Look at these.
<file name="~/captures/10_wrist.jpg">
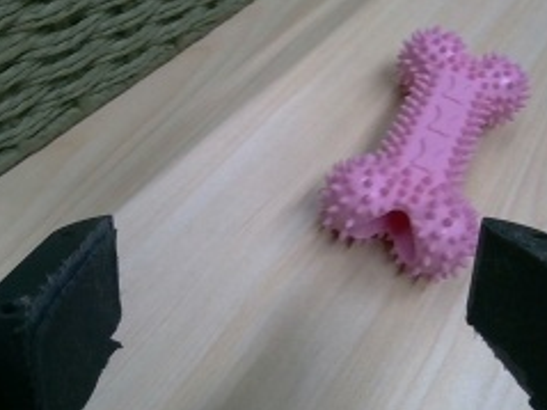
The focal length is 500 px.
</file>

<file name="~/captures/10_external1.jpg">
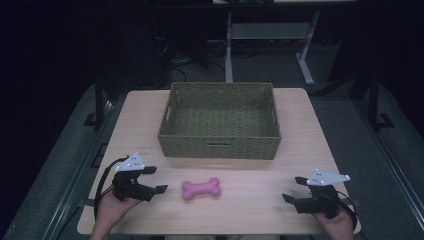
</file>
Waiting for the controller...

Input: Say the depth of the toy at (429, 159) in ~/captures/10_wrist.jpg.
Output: Approximately 18.3 cm
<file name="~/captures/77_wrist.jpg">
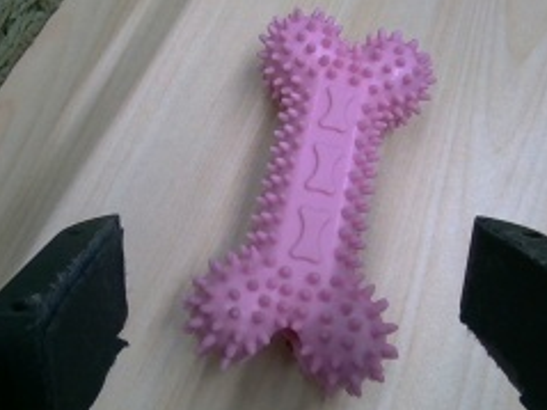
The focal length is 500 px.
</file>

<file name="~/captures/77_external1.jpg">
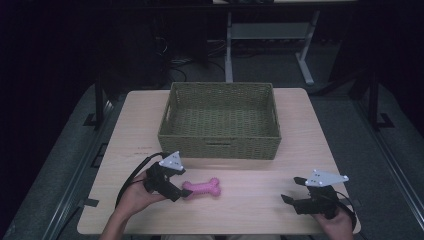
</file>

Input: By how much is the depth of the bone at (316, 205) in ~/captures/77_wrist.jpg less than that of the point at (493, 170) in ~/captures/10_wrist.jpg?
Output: 8.5 cm
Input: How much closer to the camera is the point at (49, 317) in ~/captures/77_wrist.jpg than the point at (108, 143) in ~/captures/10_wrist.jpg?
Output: 13.3 cm
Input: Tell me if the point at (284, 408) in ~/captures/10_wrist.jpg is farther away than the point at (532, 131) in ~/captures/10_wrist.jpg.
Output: No
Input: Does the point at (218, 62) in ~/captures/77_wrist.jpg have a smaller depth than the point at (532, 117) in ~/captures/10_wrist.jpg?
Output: Yes
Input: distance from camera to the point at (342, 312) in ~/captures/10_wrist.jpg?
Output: Approximately 17.7 cm
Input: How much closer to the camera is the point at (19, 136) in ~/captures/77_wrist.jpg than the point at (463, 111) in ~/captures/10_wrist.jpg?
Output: 3.3 cm
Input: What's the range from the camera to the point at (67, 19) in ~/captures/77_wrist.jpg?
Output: Approximately 18.5 cm
